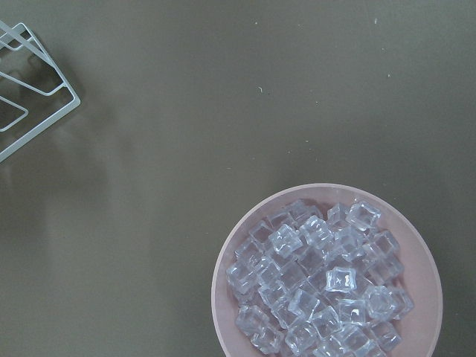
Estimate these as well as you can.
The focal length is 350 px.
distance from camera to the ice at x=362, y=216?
32.9 cm
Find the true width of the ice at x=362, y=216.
2.6 cm
